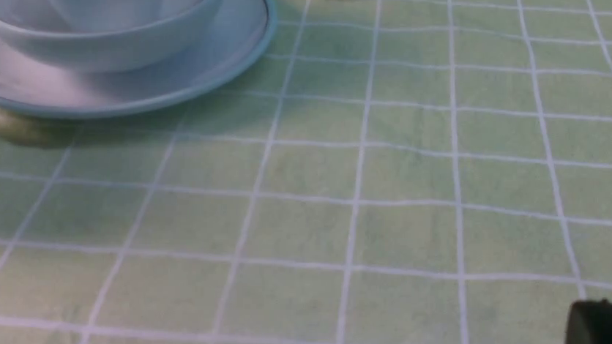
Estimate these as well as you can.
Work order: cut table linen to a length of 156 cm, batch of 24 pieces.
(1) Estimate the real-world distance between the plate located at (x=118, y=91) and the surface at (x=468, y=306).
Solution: 21.5 cm
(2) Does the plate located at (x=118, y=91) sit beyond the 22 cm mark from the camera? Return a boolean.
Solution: True
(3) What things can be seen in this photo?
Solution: Stacked dishes, a checked cloth, a dark object at the edge
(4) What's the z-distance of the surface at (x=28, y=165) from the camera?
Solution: 34.1 cm
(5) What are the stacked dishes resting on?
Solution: A green cloth with white lines
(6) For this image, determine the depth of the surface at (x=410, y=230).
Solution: 29.8 cm
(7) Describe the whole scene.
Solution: A pale green cloth with a grid of white lines covers the surface. Pale, rounded dishes are stacked in the upper left corner, partly cut off by the frame. A small part of a dark object shows at the lower right edge.
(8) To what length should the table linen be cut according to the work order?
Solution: The table linen should be cut to 156 cm.
